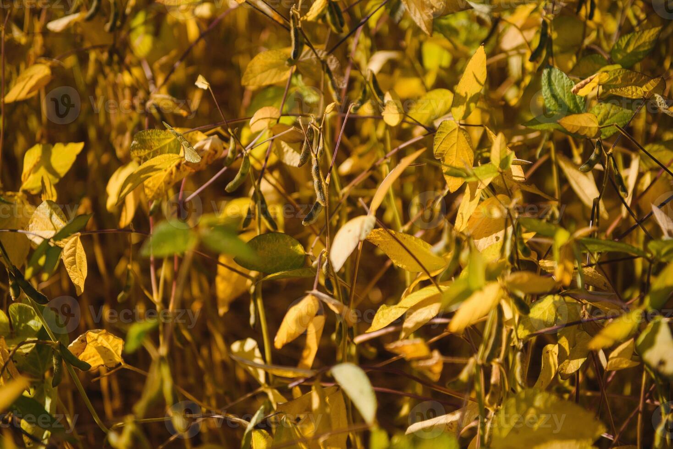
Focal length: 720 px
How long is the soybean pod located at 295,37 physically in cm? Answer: close to 4.6 centimetres
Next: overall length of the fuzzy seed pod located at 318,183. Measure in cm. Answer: It's 3.9 centimetres long.
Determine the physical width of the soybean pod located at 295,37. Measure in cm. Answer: 1.2 centimetres
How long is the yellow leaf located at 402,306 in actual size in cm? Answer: My estimate is 8.0 centimetres.
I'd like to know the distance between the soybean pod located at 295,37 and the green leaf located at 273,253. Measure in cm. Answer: The distance is about 19.7 centimetres.
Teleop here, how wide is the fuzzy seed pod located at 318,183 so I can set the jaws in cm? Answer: 0.9 centimetres wide.
